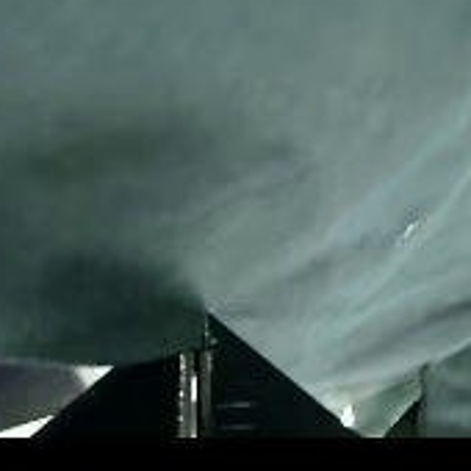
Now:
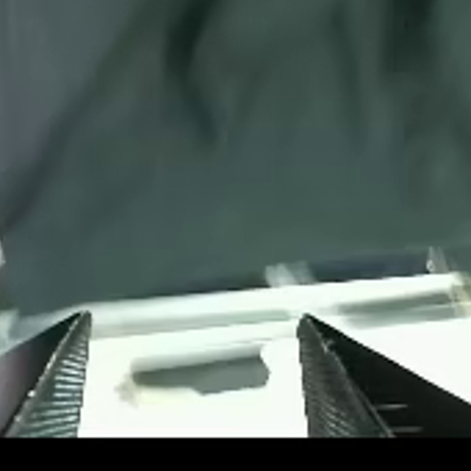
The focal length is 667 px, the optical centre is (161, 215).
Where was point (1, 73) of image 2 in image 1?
out of view
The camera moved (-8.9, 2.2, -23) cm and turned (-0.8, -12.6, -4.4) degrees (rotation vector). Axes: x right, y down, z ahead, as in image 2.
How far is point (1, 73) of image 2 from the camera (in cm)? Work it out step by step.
Same point in image 1: out of view, so can't triangulate
Depth by eye ≈ 28.0 cm
